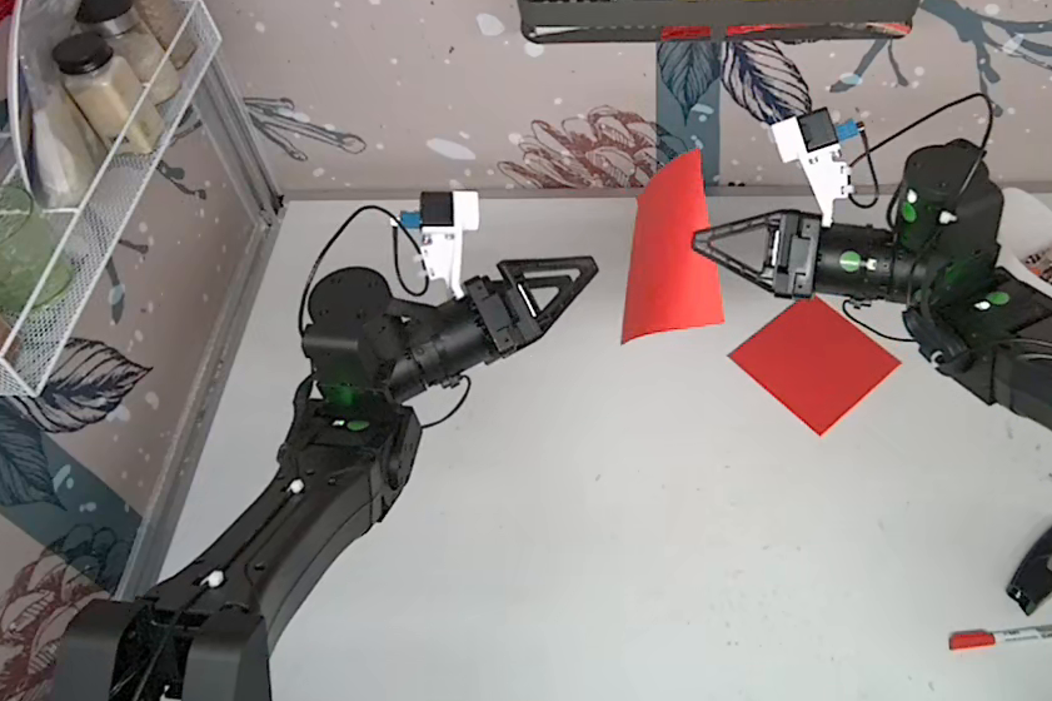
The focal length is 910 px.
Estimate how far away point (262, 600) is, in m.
0.481
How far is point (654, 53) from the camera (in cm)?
114.0
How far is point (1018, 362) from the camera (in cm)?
59.3
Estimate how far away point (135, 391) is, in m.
0.992
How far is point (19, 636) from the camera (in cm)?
80.9
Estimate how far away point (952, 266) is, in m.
0.637
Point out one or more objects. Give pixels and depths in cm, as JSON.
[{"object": "white wire shelf", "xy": [23, 276], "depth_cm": 67.1}]
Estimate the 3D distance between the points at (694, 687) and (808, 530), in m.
0.191
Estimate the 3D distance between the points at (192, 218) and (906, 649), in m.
0.955
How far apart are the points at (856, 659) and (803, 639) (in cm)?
5.1
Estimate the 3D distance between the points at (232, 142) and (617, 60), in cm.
51.0
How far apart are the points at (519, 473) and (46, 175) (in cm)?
50.5
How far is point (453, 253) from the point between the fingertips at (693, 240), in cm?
19.3
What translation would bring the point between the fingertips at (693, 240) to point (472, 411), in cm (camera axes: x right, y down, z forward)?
-17.8, 13.7, -0.6
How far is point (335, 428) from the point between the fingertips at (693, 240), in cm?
30.7
